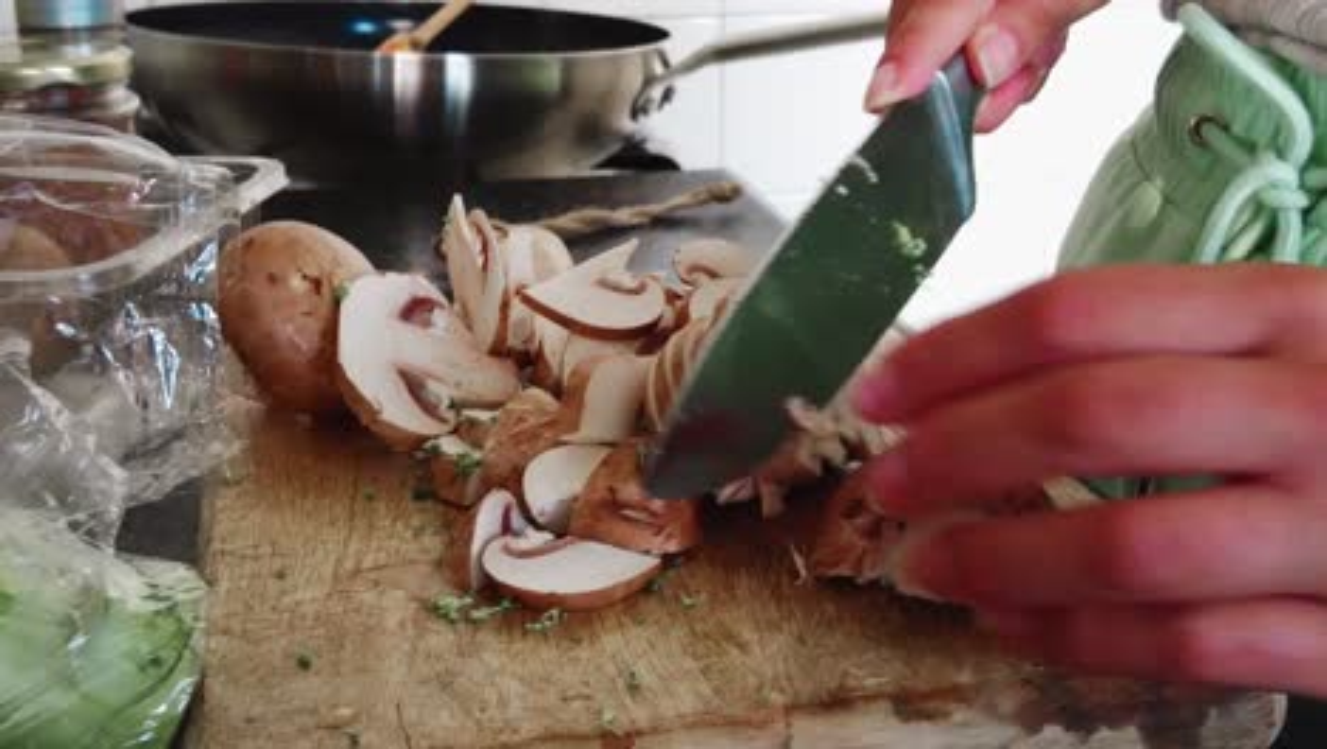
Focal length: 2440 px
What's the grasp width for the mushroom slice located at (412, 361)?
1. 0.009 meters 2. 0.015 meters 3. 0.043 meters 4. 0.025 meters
3

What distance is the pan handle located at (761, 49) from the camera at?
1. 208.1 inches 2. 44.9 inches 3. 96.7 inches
2

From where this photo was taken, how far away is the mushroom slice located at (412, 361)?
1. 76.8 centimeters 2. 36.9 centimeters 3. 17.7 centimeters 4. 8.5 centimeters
1

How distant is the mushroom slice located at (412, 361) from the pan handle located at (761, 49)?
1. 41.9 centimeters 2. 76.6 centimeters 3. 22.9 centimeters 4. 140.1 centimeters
1

